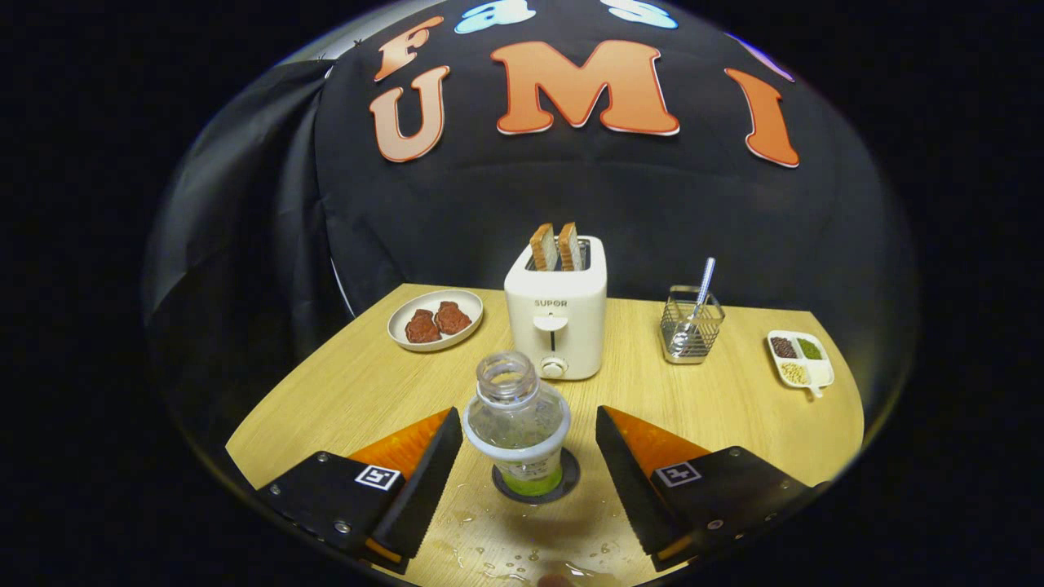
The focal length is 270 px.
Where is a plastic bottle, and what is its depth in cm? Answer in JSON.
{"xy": [516, 414], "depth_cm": 12.6}
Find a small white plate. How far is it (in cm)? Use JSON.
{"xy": [466, 298], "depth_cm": 55.5}
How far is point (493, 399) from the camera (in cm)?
12.5
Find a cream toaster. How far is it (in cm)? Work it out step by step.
Position in the image: (556, 298)
Edges: (507, 307), (604, 307)
Apparent size = 604 − 507 = 97 px
Physical size ≈ 10.9 cm
Distance from the camera = focal length × physical size ÷ apparent size = 270 × 10.9 ÷ 97 = 30.3 cm
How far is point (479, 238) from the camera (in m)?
0.615
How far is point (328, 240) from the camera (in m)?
0.815
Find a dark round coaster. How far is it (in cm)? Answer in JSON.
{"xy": [571, 467], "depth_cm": 22.1}
